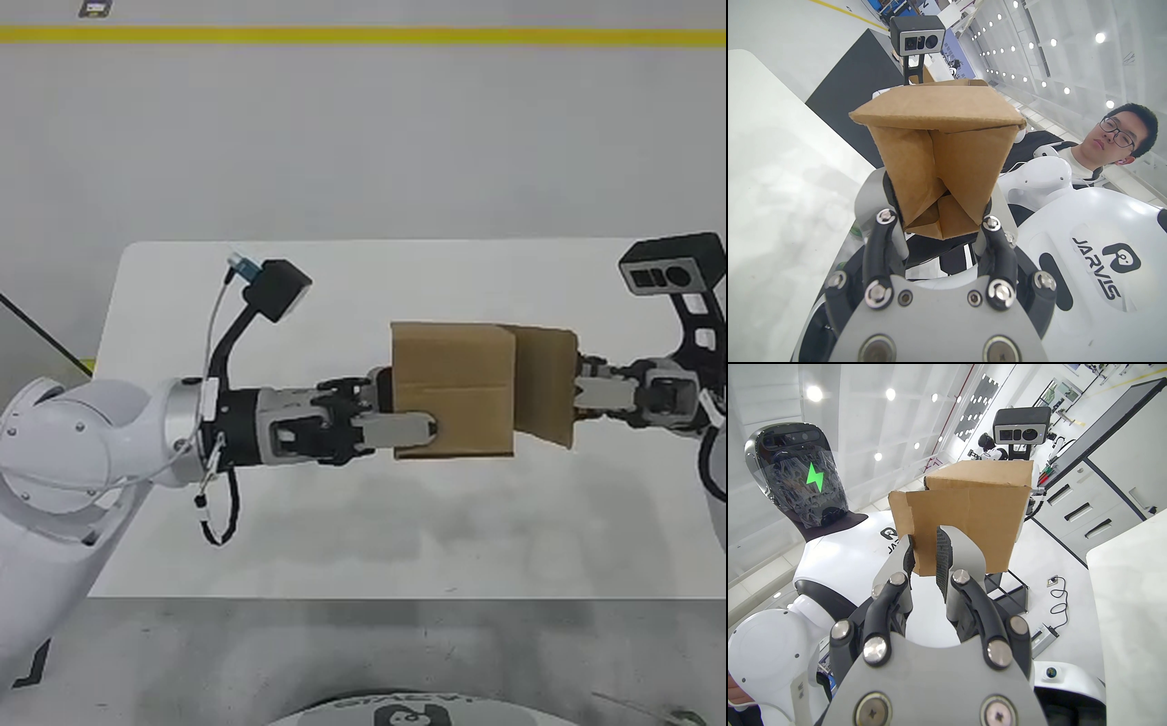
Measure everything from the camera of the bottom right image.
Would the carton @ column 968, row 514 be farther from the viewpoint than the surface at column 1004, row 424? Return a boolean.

false

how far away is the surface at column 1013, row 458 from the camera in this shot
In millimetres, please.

It's 267 millimetres away.

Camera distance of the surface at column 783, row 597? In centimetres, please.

That's 395.4 centimetres.

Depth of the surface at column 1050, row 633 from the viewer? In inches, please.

I'd say 48.4 inches.

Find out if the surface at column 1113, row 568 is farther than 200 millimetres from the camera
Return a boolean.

true

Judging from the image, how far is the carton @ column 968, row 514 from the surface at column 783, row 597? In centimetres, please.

It's about 561.7 centimetres.

